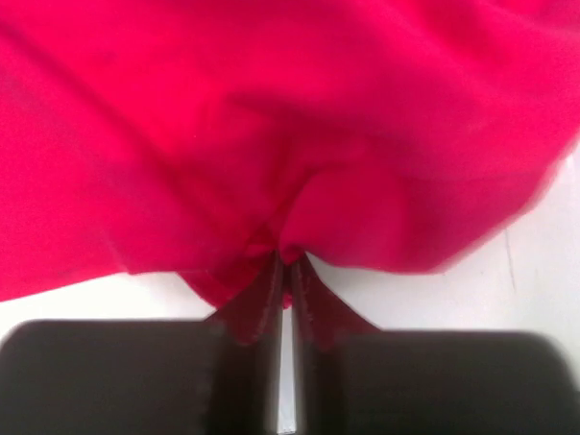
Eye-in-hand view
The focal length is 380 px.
Estimate the true distance between the pink shirt @ (270, 128) and the spot at (81, 157). No need to be exact.
~7 cm
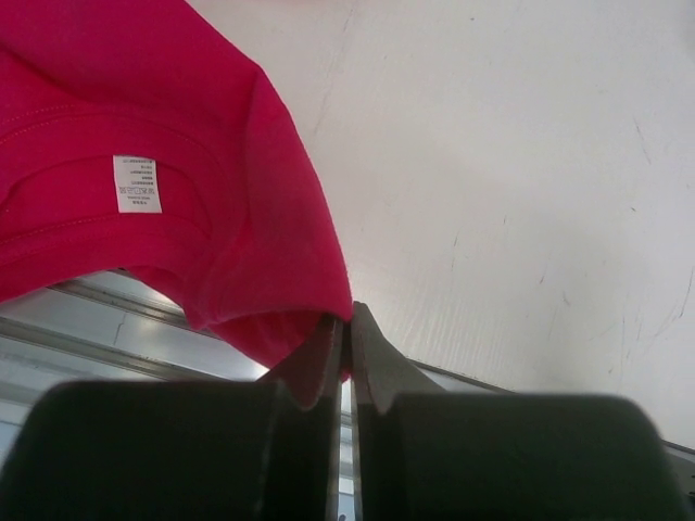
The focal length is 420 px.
Estimate the true distance between the collar label @ (138, 182) and the spot at (104, 139). No need to be exact.
~3 cm
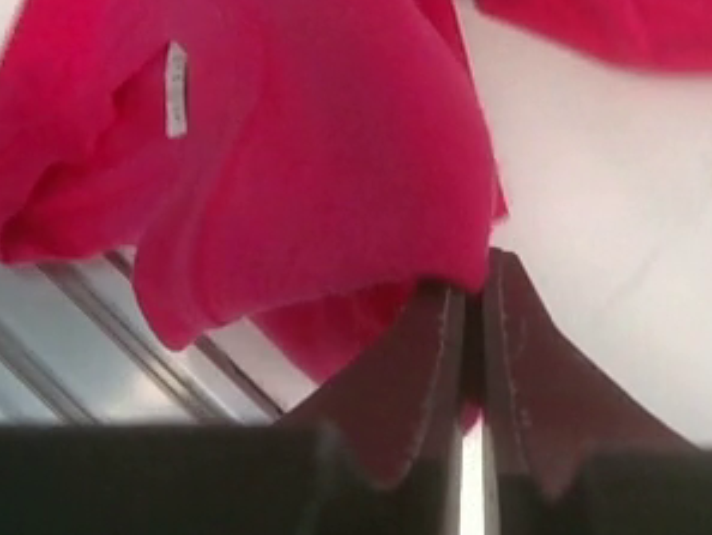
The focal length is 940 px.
Estimate the true distance between the spot at (147, 404) and the spot at (497, 34). No need to be exact.
~19 cm
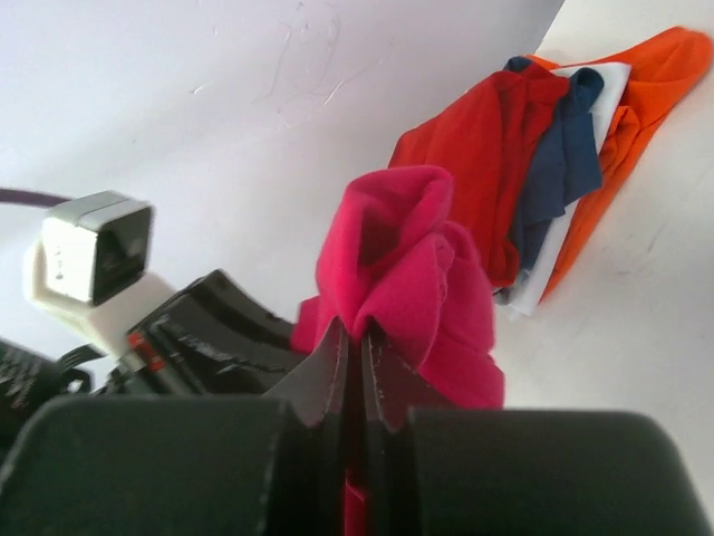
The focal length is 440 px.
Estimate the true distance between the blue t-shirt @ (558, 156) and the white t-shirt @ (610, 98). No need to be exact.
~7 cm
